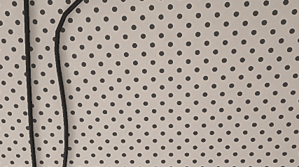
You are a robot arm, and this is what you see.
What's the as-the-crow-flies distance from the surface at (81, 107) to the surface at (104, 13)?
6.9 cm

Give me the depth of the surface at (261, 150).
20.4 cm

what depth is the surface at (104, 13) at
18.0 cm

